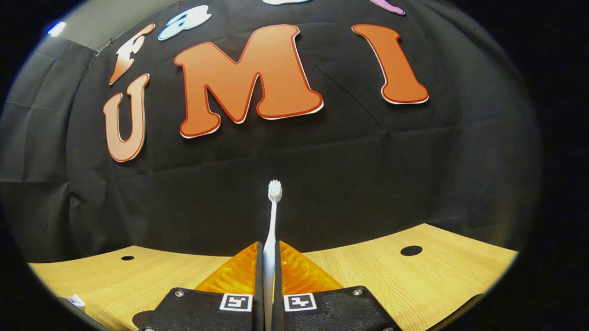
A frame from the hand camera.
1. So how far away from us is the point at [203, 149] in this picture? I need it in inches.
16.7 in.
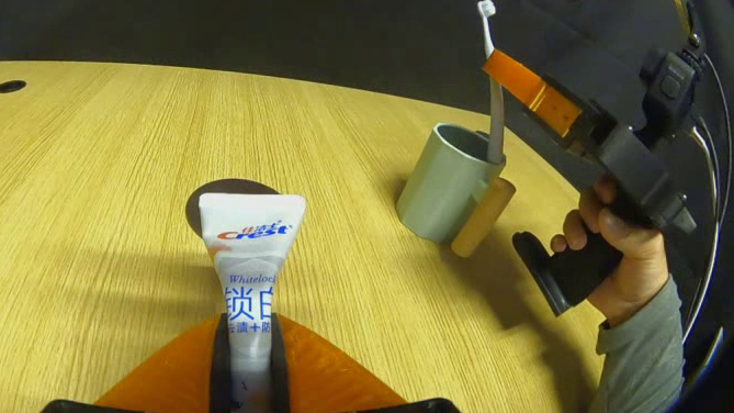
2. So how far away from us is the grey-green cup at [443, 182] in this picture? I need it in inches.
13.3 in.
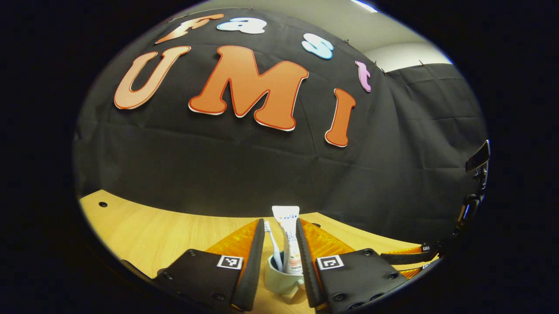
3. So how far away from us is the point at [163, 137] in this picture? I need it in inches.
13.1 in.
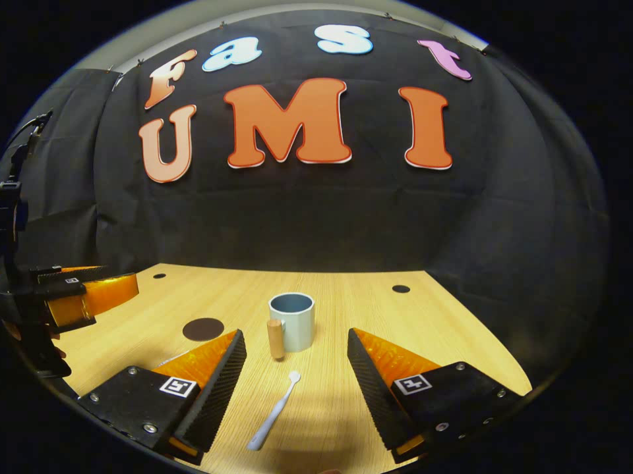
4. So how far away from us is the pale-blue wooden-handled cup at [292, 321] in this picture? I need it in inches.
11.8 in.
